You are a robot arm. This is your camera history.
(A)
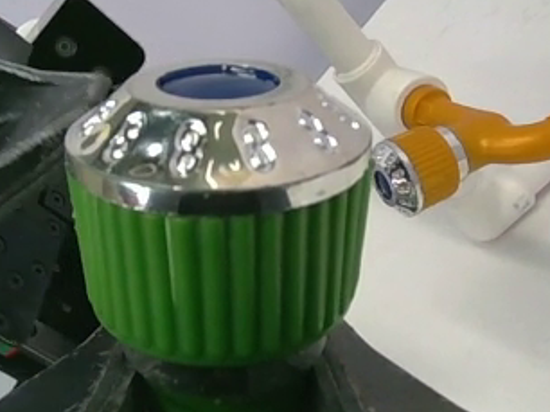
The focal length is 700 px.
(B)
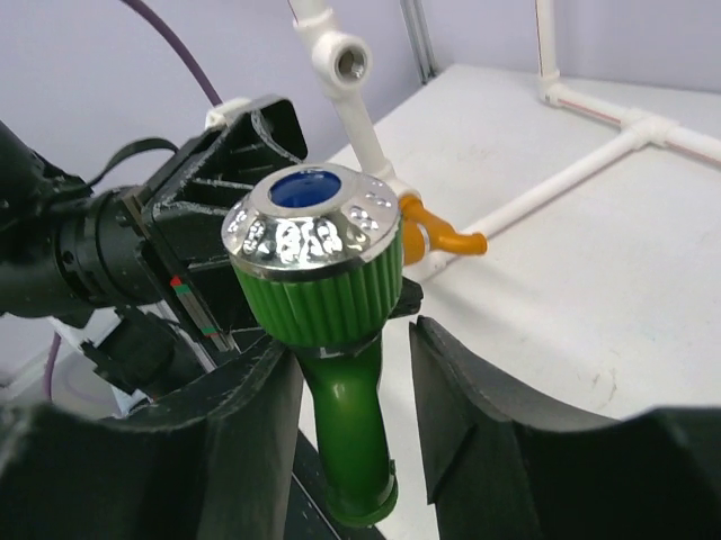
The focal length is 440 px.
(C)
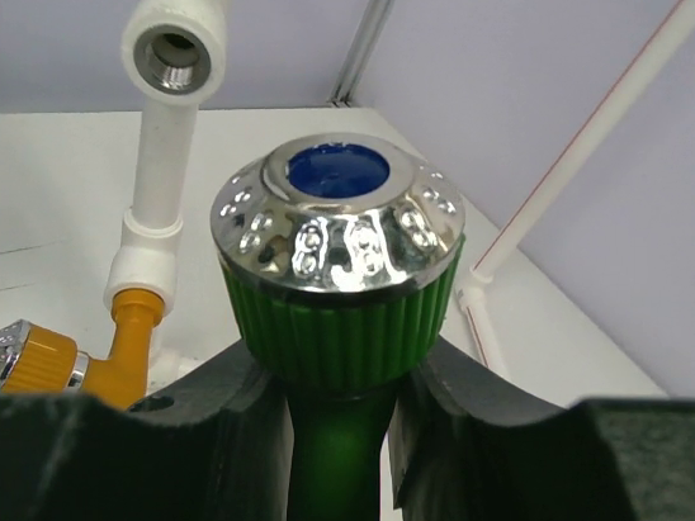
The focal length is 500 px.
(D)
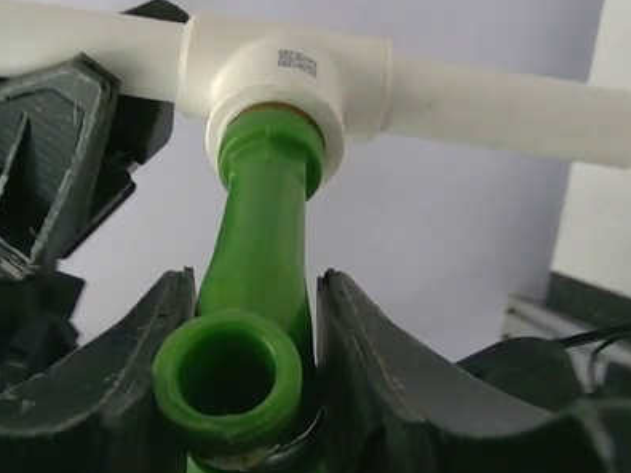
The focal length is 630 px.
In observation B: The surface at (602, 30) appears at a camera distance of 645 mm.
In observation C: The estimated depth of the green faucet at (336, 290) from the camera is 73 mm.
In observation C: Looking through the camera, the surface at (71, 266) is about 434 mm away.
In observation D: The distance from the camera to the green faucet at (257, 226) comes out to 127 mm.
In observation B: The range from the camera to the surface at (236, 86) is 753 mm.
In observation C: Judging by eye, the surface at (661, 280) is 617 mm from the camera.
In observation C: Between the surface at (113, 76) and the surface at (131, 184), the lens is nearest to the surface at (131, 184).
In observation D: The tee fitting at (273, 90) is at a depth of 165 mm.
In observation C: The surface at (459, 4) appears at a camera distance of 733 mm.
